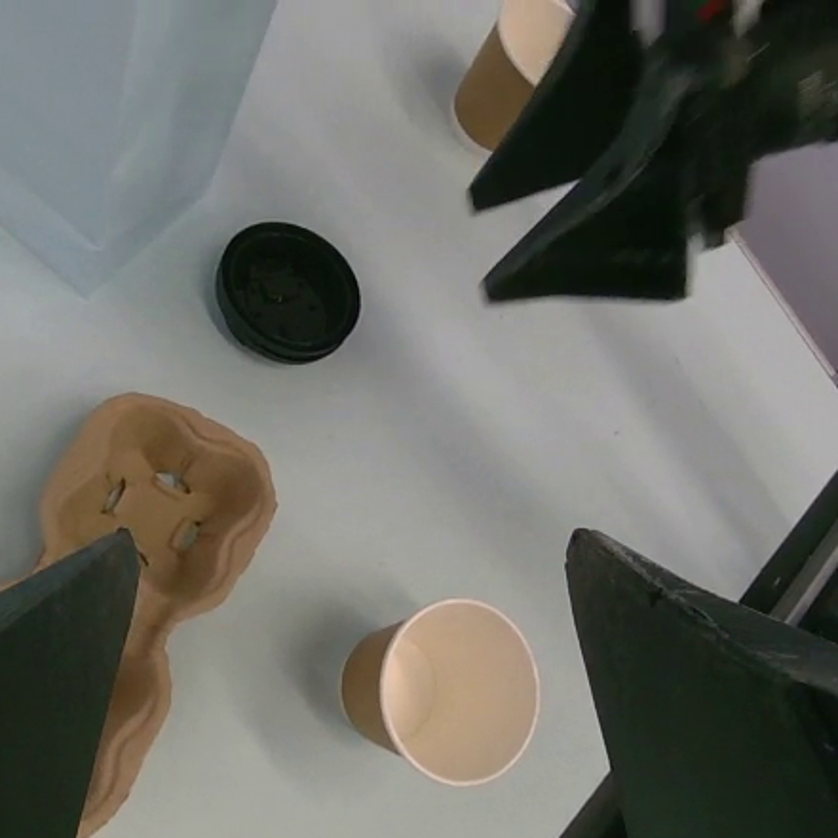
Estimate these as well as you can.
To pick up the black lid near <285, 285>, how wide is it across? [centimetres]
about 9.0cm

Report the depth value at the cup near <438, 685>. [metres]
about 0.445m

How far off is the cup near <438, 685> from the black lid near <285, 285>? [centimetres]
about 26.2cm

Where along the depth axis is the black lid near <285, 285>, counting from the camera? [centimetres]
about 46.6cm

